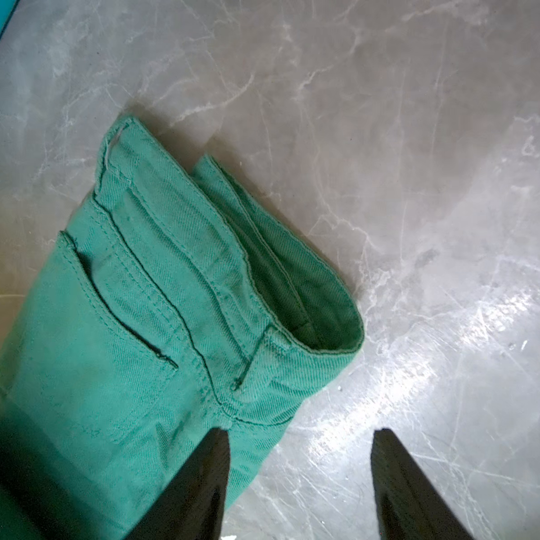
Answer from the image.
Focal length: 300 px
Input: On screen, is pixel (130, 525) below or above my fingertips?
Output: below
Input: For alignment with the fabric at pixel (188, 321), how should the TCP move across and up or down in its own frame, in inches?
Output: 2.5 inches left, 0.9 inches down
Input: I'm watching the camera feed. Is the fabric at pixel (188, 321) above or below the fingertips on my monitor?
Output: above
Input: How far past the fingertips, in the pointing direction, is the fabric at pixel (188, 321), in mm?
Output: 91 millimeters
